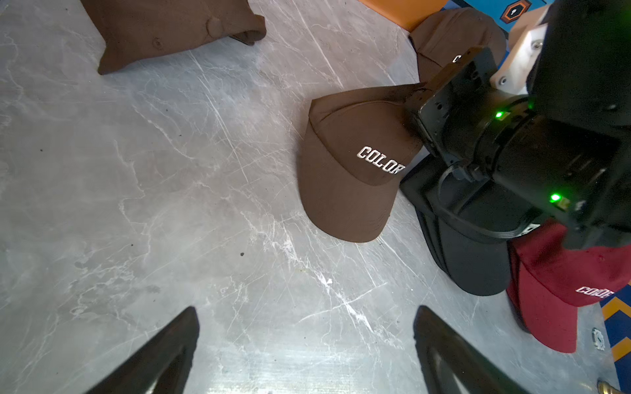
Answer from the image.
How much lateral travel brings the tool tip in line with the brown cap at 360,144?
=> Right: 0.062 meters
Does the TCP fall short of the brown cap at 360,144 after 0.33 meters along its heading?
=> Nope
